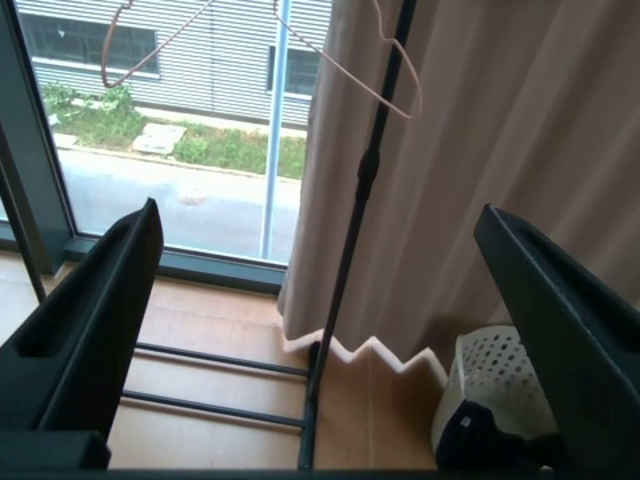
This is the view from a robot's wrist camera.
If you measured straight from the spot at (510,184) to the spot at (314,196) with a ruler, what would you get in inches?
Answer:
16.7
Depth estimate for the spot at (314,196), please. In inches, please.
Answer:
40.3
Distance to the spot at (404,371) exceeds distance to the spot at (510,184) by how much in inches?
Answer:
14.8
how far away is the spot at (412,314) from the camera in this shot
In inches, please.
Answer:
49.2
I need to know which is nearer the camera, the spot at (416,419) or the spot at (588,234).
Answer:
spot at (588,234)
